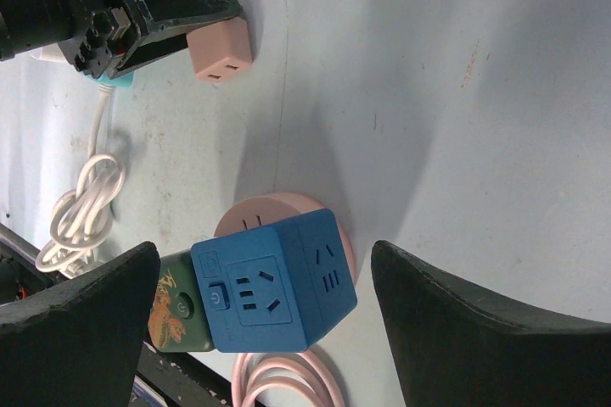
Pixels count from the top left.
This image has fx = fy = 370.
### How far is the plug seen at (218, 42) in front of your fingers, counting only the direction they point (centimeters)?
16.2

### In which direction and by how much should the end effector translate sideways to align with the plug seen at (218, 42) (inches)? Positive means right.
-1.2

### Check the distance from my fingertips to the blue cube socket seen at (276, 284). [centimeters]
2.4

